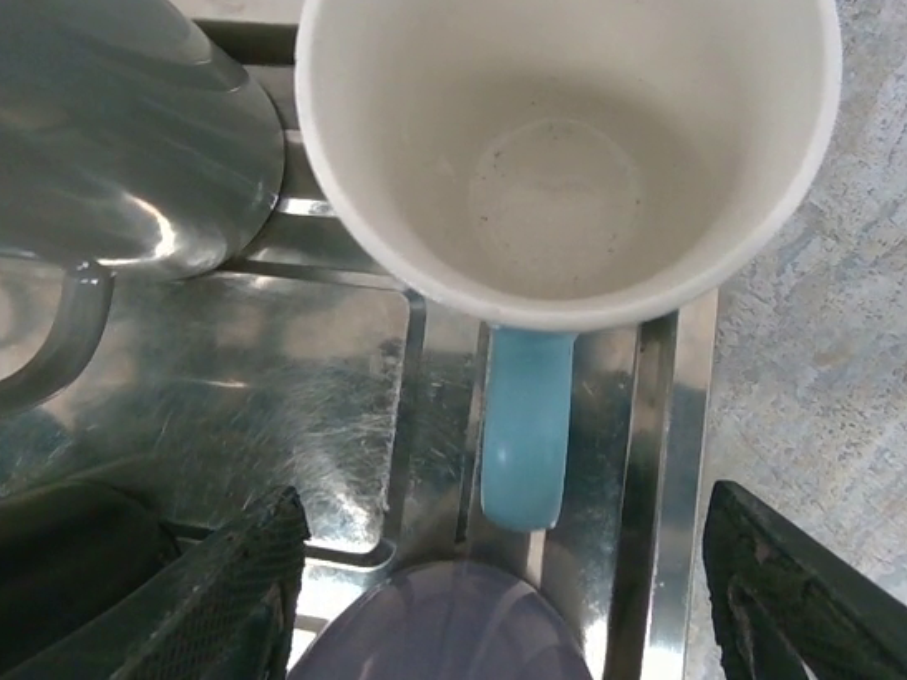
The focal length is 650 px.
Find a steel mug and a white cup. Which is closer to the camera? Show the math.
Steel mug: at (105, 100), depth ≈ 12.6 cm
White cup: at (569, 100), depth ≈ 18.1 cm
Comparison: 12.6 < 18.1
Closer to the camera: steel mug
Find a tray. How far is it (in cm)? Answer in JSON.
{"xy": [354, 365], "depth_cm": 20.2}
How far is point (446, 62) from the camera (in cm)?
14.6
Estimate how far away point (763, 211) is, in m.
0.095
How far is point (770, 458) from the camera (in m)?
0.189
